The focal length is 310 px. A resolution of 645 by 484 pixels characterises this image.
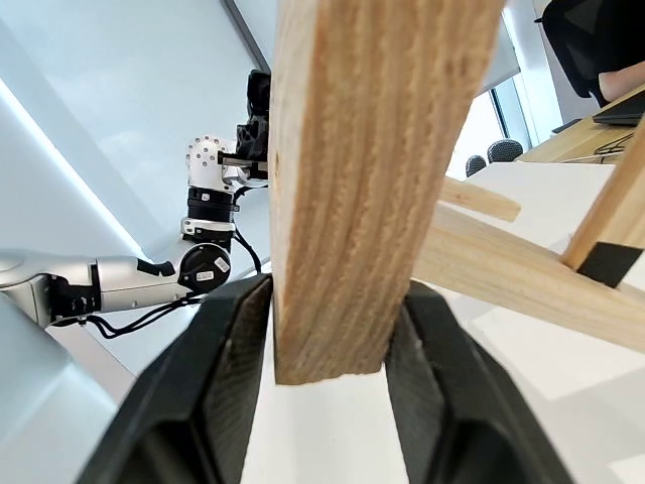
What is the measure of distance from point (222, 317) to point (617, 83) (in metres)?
1.216

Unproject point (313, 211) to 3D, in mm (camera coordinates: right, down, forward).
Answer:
(-2, -10, 61)

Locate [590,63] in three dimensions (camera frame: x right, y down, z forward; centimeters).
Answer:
(78.8, -57.8, 88.5)

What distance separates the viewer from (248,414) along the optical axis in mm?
75

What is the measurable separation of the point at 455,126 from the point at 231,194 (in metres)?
0.388

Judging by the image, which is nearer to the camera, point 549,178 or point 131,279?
point 131,279

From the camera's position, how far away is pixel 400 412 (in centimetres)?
7.4

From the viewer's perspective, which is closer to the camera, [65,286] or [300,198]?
[300,198]

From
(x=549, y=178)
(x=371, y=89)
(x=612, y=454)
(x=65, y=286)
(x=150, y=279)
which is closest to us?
(x=371, y=89)

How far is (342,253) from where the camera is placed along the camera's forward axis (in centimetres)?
6.6

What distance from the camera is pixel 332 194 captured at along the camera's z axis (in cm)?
6.1

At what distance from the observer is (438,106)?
0.056 m

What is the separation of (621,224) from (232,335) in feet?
0.496

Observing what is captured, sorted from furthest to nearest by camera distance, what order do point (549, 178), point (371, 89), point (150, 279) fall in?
point (549, 178), point (150, 279), point (371, 89)

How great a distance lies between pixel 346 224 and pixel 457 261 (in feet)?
0.231

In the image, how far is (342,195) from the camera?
60 millimetres

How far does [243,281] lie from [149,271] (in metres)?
0.356

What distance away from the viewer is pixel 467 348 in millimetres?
61

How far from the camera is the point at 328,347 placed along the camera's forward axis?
78 mm

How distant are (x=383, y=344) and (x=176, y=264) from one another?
0.379m

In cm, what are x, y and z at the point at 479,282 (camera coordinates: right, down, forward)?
(6.1, 0.9, 11.9)

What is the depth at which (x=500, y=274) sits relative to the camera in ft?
0.389

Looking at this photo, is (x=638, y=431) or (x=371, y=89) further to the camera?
(x=638, y=431)
